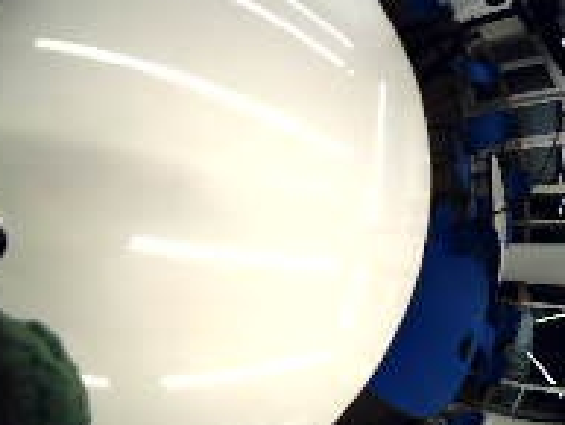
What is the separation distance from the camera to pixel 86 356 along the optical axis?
8.3cm

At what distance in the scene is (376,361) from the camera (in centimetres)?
25.3

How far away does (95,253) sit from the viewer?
0.097 meters

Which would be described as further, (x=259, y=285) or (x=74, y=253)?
(x=259, y=285)

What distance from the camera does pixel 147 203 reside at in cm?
11.6

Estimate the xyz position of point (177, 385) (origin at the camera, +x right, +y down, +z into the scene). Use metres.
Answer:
(-0.069, 0.118, 0.111)

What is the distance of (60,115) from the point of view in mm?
82

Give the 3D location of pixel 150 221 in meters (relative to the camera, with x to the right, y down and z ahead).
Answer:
(-0.077, 0.003, 0.116)

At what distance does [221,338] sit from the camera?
0.437 ft

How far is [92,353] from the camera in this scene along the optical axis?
0.086 metres

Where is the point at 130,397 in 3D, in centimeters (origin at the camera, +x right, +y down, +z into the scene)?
(-9.9, 12.3, 9.2)

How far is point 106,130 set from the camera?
101 millimetres

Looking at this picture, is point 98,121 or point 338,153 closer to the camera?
point 98,121

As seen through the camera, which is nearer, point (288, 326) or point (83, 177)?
point (83, 177)

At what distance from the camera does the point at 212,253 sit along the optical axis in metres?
0.137

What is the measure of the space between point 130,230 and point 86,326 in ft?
0.223

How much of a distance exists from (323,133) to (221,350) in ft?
0.640

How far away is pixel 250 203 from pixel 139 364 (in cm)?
13.5

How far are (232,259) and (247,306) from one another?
37 millimetres

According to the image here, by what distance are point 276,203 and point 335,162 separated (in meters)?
0.074

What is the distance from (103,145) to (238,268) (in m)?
0.117
